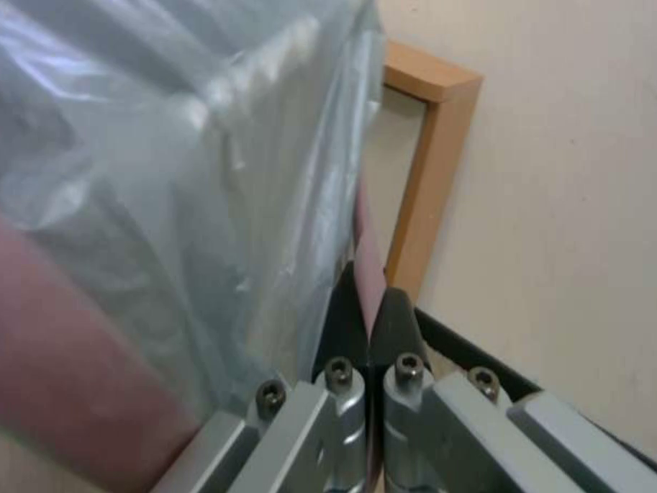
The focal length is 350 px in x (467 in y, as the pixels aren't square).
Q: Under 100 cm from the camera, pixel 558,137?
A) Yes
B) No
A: A) Yes
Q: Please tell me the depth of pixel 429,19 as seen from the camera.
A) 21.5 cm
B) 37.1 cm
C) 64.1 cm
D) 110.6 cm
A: C) 64.1 cm
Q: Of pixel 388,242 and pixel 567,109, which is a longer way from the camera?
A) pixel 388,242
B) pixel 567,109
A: B) pixel 567,109
